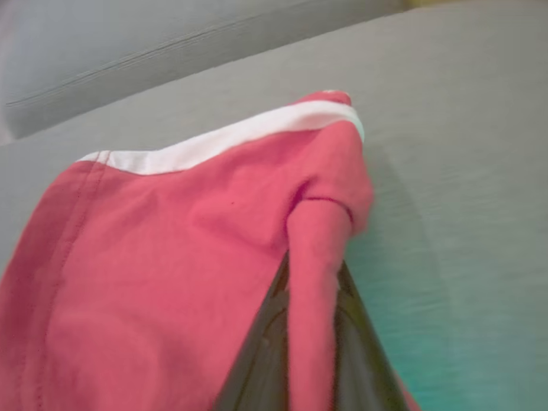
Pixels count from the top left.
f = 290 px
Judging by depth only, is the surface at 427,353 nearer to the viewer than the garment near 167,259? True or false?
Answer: true
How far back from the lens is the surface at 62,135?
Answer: About 0.252 m.
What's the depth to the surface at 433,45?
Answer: Looks like 0.199 m.
